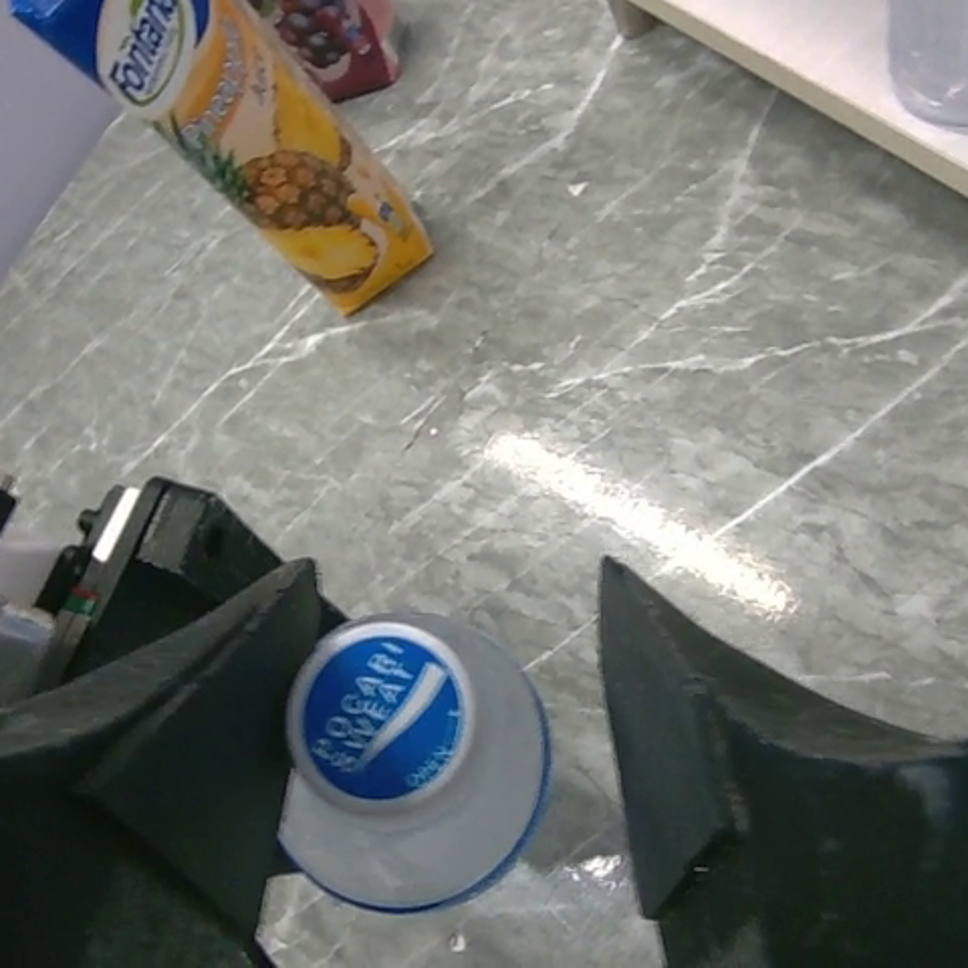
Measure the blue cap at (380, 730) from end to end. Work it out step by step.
Physical size ≈ 2.8 cm
Endpoints: (380, 624), (380, 809)
Size in the image = 809 − 624 = 185 px
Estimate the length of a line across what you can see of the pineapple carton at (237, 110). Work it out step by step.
Physical size ≈ 7.3 cm
Endpoints: (190, 163), (290, 52)
Size in the image = √((290 − 190)² + (163 − 52)²) = 149 px
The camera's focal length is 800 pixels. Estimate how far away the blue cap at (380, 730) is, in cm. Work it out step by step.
Depth = focal length × physical size / size in the image = 800 × 2.8 / 185 = 12.1 cm
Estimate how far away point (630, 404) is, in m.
0.386
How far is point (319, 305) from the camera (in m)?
0.510
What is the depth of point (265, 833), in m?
0.113
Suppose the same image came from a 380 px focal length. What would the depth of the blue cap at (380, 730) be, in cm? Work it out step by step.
Depth = focal length × physical size / size in the image = 380 × 2.8 / 185 = 5.8 cm
